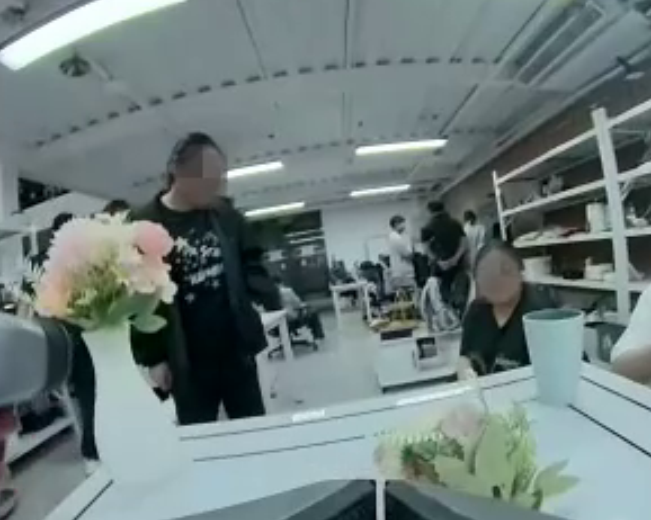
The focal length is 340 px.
Tell me the distance from the camera to the surface at (307, 118).
A: 7.89 metres
B: 3.96 metres
B
What's the depth to the surface at (424, 64)?
A: 0.63 metres
B: 6.48 metres
C: 2.98 metres
D: 1.37 metres
C
How far into the scene is the surface at (327, 230), counting from the camera?
A: 8.98 metres
B: 4.71 metres
B
Which of the two, the surface at (188, 59) or the surface at (339, 230), is further from the camera?
A: the surface at (339, 230)
B: the surface at (188, 59)
A
